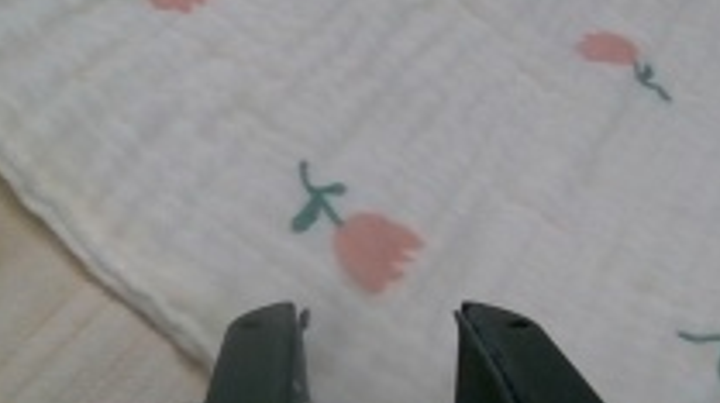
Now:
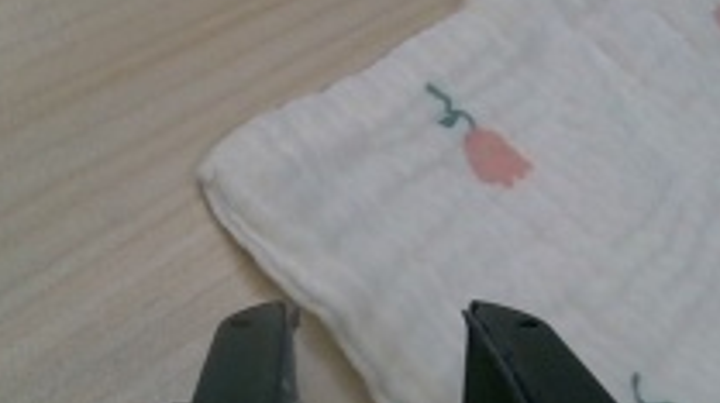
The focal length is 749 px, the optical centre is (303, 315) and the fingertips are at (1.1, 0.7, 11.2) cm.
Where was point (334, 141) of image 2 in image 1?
out of view
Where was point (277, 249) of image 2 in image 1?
out of view
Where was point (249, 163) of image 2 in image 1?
out of view
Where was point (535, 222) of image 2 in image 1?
[209, 40]
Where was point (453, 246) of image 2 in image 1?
[118, 64]
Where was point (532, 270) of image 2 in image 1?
[203, 84]
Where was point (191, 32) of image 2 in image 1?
out of view
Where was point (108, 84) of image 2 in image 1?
out of view
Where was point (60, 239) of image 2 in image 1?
out of view
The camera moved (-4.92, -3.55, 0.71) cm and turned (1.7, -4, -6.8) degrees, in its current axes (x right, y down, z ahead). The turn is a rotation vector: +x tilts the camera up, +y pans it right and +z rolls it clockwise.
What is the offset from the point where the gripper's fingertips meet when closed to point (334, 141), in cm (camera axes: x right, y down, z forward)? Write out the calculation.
Match in image 1: out of view, so can't triangulate
Depth ≈ 14.7 cm
Right of the camera = (x - centre x) × depth / focal length = (334 - 303) × 14.7 / 749 = 0.6 cm
Down from the camera = (y - centre y) × depth / focal length = (141 - 315) × 14.7 / 749 = -3.4 cm
From the fingertips = (right, down, depth) - fingertips = (0.6, -3.4, 14.7) - (1.1, 0.7, 11.2) = (-0.5, -4.1, 3.5) cm
Would the fingertips close on that exact spot? no
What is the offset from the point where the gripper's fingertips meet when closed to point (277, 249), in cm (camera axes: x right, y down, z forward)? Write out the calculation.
Match in image 1: out of view, so can't triangulate
Depth ≈ 13.2 cm
Right of the camera = (x - centre x) × depth / focal length = (277 - 303) × 13.2 / 749 = -0.5 cm
Down from the camera = (y - centre y) × depth / focal length = (249 - 315) × 13.2 / 749 = -1.2 cm
From the fingertips = (right, down, depth) - fingertips = (-0.5, -1.2, 13.2) - (1.1, 0.7, 11.2) = (-1.6, -1.9, 2.0) cm
Would the fingertips close on that exact spot? no
